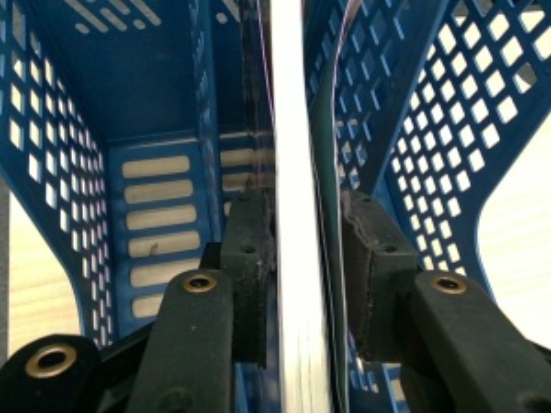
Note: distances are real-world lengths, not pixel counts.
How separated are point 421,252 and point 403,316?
0.883 ft

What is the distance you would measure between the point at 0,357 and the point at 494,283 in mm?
941

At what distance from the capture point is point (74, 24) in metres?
0.23

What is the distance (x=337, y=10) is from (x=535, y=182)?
0.971 feet

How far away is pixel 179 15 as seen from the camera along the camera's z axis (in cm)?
23.9

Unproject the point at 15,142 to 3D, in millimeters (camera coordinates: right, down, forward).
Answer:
(-112, -28, 169)

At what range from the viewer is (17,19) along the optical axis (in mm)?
188

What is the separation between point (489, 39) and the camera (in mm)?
231

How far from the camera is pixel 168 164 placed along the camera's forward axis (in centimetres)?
35.6

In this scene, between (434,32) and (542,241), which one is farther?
(542,241)

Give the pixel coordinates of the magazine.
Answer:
[296, 122]

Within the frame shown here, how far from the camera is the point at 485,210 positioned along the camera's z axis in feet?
1.25

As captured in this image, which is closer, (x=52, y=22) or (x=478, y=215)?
(x=52, y=22)

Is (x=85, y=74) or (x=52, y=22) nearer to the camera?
(x=52, y=22)

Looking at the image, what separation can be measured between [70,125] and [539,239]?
40.8 cm

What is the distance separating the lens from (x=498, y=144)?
0.771ft

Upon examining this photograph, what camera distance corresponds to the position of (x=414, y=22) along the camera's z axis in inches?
6.23

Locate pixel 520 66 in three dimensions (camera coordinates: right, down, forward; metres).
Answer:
(0.131, -0.074, 0.213)
